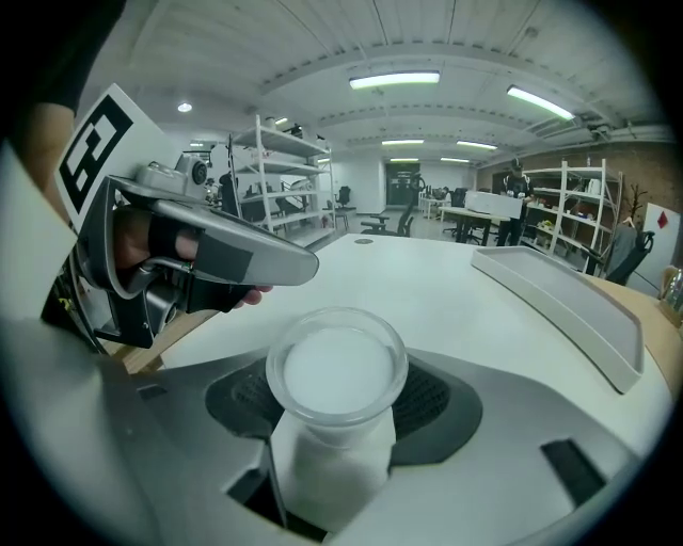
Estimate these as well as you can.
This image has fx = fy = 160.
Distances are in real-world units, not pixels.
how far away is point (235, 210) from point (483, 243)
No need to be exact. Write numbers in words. three hundred fifty-six centimetres
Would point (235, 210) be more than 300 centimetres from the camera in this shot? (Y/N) N
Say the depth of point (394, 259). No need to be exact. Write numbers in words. thirty-six centimetres
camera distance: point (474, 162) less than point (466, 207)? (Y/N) N
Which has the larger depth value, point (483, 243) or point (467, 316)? point (483, 243)
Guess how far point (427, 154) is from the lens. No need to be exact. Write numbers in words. four hundred eighty centimetres
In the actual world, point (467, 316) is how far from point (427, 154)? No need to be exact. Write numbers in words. seven hundred centimetres
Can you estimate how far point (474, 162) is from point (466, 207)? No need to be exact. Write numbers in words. five hundred thirty-nine centimetres
